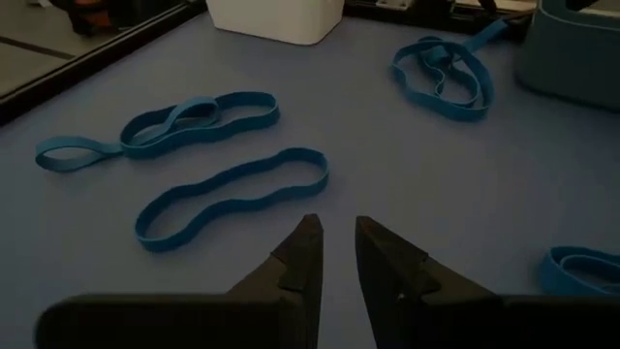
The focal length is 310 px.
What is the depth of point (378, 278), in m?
0.081
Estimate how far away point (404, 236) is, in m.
0.226
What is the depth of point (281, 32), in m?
0.438
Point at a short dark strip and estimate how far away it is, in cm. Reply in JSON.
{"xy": [42, 49], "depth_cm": 222.4}
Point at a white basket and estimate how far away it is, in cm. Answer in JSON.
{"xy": [292, 20], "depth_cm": 42.0}
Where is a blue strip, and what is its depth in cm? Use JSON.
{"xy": [438, 53], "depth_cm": 37.0}
